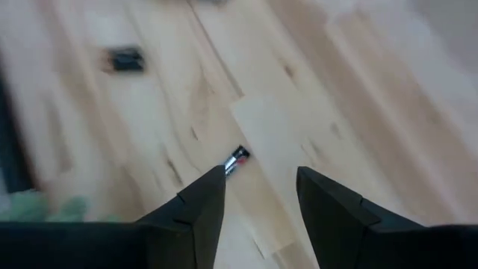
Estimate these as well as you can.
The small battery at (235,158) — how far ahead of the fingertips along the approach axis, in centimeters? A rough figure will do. approximately 12 centimetres
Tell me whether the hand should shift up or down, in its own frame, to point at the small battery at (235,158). down
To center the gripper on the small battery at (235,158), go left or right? left
